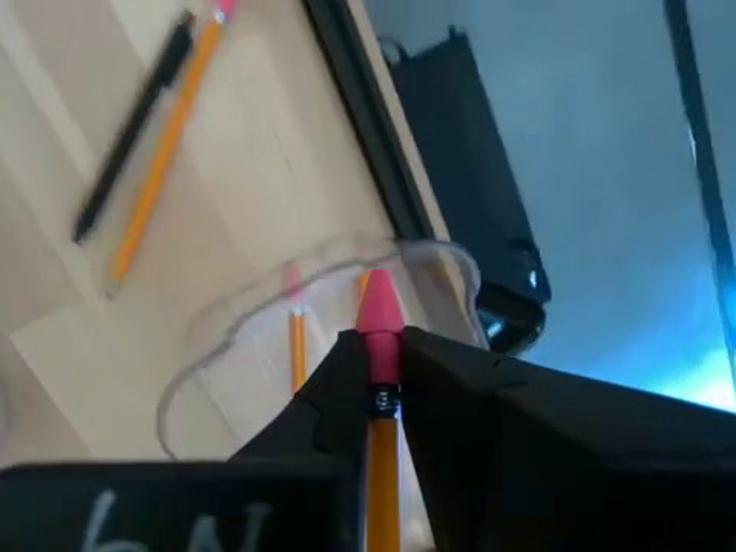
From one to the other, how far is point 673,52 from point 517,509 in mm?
1753

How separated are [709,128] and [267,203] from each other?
169.8cm

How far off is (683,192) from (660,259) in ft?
0.699

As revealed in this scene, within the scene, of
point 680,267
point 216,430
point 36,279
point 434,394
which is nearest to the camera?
point 434,394

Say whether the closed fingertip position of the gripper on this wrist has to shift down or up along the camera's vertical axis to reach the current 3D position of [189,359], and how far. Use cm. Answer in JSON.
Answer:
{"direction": "down", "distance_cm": 3.5}

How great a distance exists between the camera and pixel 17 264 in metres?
0.266

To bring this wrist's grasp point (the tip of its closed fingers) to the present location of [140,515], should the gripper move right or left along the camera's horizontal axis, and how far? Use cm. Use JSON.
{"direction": "left", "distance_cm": 1.9}

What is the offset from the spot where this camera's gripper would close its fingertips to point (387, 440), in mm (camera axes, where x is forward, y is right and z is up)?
(-19, 1, -12)

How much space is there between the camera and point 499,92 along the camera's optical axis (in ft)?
4.110

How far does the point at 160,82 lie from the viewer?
0.897ft

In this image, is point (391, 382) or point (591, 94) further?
point (591, 94)

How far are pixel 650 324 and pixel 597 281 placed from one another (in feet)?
0.941

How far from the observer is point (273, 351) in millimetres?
330

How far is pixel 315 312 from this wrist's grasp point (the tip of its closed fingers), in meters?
0.228

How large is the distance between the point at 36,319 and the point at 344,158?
0.688 ft

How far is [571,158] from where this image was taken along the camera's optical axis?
138.0 cm

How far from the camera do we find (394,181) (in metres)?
0.325

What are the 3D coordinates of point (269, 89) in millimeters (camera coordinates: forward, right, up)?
(297, -60, 113)

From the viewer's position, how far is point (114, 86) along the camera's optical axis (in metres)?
0.267

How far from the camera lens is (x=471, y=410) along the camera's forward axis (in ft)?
0.226

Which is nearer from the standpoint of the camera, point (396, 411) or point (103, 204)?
point (396, 411)

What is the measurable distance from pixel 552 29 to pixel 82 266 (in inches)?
52.57

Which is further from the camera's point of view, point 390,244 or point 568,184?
point 568,184

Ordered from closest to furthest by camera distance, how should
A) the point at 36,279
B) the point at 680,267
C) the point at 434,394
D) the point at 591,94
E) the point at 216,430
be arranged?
the point at 434,394 < the point at 36,279 < the point at 216,430 < the point at 591,94 < the point at 680,267

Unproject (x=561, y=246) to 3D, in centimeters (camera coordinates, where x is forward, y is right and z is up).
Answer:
(142.7, 53.7, 8.4)

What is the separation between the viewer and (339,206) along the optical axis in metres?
0.327

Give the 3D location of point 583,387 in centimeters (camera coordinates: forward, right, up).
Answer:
(6.5, 2.7, -1.4)
